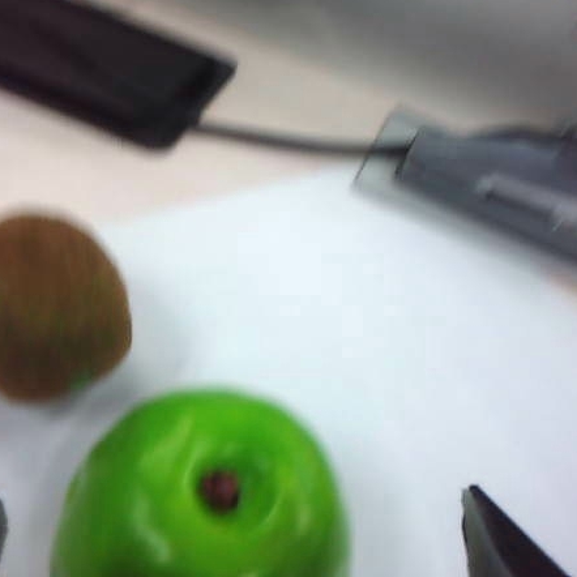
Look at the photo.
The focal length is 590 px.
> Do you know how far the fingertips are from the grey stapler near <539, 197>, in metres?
approx. 0.278 metres
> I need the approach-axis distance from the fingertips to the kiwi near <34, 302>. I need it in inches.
approx. 3.5 inches
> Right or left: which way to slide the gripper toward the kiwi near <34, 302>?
left
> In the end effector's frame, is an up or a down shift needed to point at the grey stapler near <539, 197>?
down
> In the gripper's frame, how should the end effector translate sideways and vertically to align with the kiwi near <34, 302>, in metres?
left by 0.072 metres and down by 0.027 metres
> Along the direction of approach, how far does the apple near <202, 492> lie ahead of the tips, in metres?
approx. 0.025 metres
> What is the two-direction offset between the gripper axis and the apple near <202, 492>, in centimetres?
left by 1.1 centimetres and down by 3.4 centimetres
